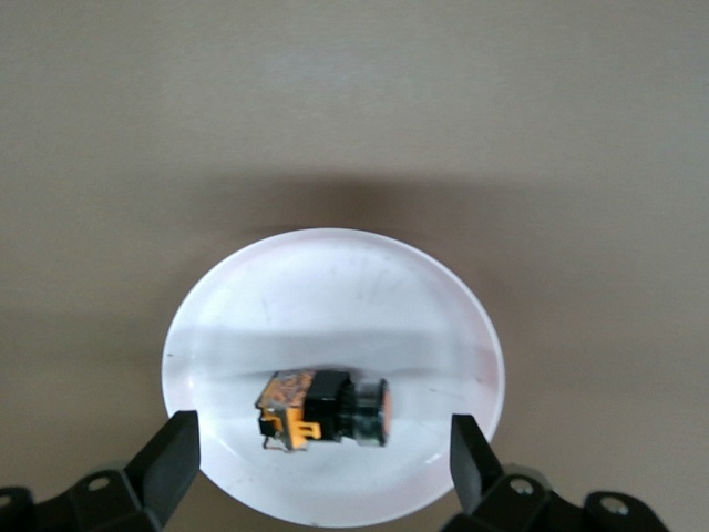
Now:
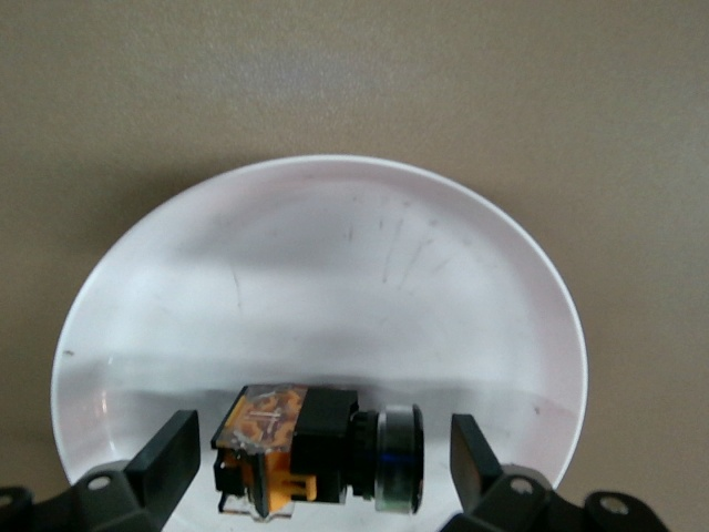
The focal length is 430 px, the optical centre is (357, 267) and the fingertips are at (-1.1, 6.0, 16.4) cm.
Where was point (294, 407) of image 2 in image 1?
[306, 383]
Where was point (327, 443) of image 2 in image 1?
[324, 404]
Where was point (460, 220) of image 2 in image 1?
[403, 256]
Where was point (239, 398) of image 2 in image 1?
[273, 379]
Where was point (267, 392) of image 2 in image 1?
[290, 375]
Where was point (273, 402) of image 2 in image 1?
[293, 381]
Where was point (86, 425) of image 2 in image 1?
[181, 395]
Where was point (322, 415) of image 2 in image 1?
[323, 387]
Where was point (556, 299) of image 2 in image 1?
[472, 306]
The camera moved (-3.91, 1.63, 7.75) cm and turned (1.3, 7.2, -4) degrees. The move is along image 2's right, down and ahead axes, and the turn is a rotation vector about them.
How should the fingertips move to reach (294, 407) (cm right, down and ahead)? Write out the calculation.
In image 1: (306, 383)
Lens distortion: small
With the camera's turn undone = (306, 383) rotated by (-1.3, -7.2, 4) degrees = (241, 391)
Disparity in x = 241 − 294 = -53 px
Pixels from centre = 241 − 357 = -116 px
Depth = (focal length × move right − pixels from centre × move ahead) / disparity = (430 × (-3.91) − (-116) × 7.75) / (-53) = (-1681.3 − (-899)) / (-53) = -782.3 / (-53) = 14.8 cm
Right of the camera = (x − centre x) × depth / focal length = (294 − 357) × 14.8 / 430 = -2.2 cm
Down from the camera = (y − centre y) × depth / focal length = (407 − 267) × 14.8 / 430 = 4.8 cm
From the fingertips = (right, down, depth) − fingertips = (-2.2, 4.8, 14.8) − (-1.1, 6.0, 16.4) = (-1.1, -1.2, -1.6) cm
Would closing now pinch that exact spot? maybe
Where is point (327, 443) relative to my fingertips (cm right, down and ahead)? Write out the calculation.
In image 1: (324, 404)
Lens distortion: small
With the camera's turn undone = (324, 404) rotated by (-1.3, -7.2, 4) degrees = (258, 413)
Disparity in x = 258 − 327 = -69 px
Pixels from centre = 258 − 357 = -99 px
Depth = (focal length × move right − pixels from centre × move ahead) / disparity = (430 × (-3.91) − (-99) × 7.75) / (-69) = (-1681.3 − (-767.25)) / (-69) = -914.05 / (-69) = 13.2 cm
Right of the camera = (x − centre x) × depth / focal length = (327 − 357) × 13.2 / 430 = -0.9 cm
Down from the camera = (y − centre y) × depth / focal length = (443 − 267) × 13.2 / 430 = 5.4 cm
From the fingertips = (right, down, depth) − fingertips = (-0.9, 5.4, 13.2) − (-1.1, 6.0, 16.4) = (0.2, -0.6, -3.2) cm
Would closing now pinch that exact spot? maybe
